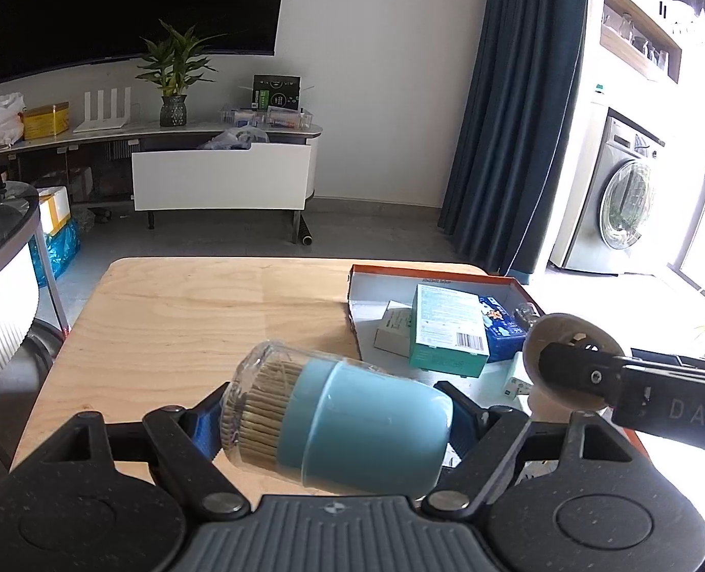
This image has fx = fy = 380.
* **direct distance point 162,146–point 438,209 (m):** 1.3
* **direct distance point 159,88–point 332,235 (m):** 0.9
* **direct distance point 58,253–point 492,170 (m):** 1.6
